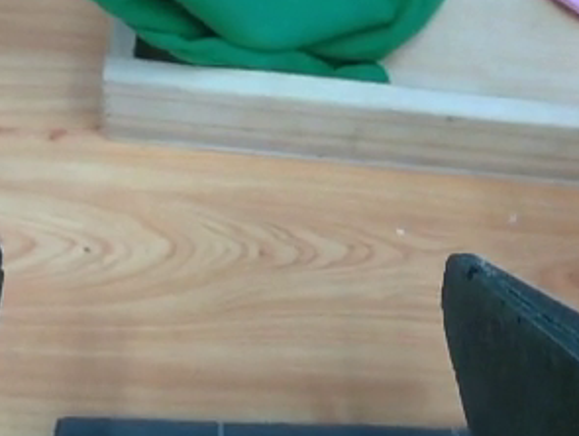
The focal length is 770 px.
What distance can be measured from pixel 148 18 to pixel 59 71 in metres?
0.123

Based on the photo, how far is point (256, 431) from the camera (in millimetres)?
323

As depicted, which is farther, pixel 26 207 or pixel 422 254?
pixel 422 254

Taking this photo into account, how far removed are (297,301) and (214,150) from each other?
0.094 meters

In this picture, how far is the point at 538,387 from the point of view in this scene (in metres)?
0.108

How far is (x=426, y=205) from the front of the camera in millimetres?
418

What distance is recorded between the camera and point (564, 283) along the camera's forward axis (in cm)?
41.0

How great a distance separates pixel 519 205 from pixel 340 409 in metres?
0.155

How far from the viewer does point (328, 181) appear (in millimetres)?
414

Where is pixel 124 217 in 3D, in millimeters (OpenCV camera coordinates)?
(-84, -1, 383)

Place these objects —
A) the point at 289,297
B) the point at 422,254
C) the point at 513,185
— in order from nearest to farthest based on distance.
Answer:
the point at 289,297, the point at 422,254, the point at 513,185

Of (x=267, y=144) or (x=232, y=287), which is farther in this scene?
(x=267, y=144)

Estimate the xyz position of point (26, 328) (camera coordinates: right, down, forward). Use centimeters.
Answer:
(-12.1, 5.1, 34.7)

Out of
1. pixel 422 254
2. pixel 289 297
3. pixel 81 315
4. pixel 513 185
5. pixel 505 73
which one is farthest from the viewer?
pixel 505 73

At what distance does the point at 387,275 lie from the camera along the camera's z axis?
15.50 inches

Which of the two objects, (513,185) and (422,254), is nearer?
(422,254)

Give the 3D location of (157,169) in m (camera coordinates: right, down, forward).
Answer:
(-0.069, -0.025, 0.399)

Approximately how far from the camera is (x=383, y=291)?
389mm

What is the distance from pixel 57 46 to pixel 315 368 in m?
0.228

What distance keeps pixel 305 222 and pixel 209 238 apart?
0.051m

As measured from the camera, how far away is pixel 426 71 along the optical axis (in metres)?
0.456

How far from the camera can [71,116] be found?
0.405m

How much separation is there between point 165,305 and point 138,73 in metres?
0.112
